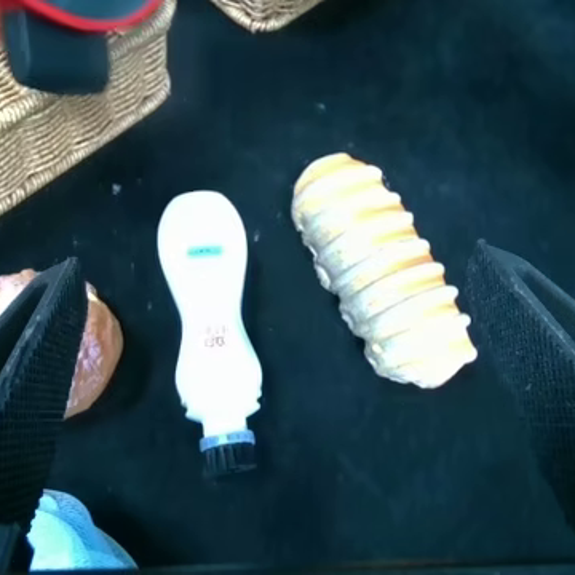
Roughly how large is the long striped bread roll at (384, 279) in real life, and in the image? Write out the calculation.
Physical span ≈ 14.3 cm
Opposite edges: (314, 163), (446, 381)
Span in the image = √((446 - 314)² + (381 - 163)²) = 255 px
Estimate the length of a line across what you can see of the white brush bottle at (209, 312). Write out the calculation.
Physical span ≈ 14.8 cm
Opposite edges: (196, 191), (227, 472)
Span in the image = √((227 - 196)² + (472 - 191)²) = 283 px
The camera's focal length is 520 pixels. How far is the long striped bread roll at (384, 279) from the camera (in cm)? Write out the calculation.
Depth = focal length × physical span / span in the image = 520 × 14.3 / 255 = 29.2 cm
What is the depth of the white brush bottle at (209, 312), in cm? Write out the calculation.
Depth = focal length × physical span / span in the image = 520 × 14.8 / 283 = 27.2 cm
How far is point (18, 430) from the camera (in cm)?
8.5
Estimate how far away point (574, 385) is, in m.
0.083
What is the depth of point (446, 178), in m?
0.353
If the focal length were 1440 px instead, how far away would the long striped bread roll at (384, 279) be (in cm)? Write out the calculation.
Depth = focal length × physical span / span in the image = 1440 × 14.3 / 255 = 80.8 cm
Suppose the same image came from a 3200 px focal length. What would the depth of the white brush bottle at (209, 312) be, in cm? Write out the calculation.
Depth = focal length × physical span / span in the image = 3200 × 14.8 / 283 = 167.3 cm
